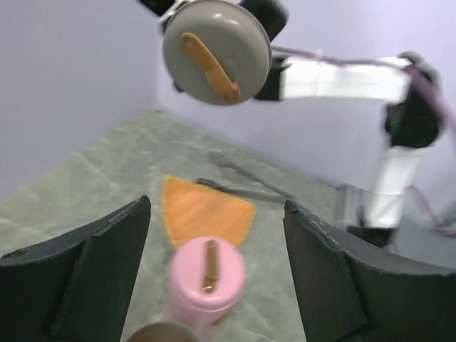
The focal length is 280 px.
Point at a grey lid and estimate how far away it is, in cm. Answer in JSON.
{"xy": [231, 33], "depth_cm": 23.5}
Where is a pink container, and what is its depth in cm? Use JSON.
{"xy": [206, 267], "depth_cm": 38.4}
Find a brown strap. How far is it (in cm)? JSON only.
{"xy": [226, 89], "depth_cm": 27.9}
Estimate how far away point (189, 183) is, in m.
0.671
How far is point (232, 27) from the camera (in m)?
0.232
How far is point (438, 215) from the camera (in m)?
0.846
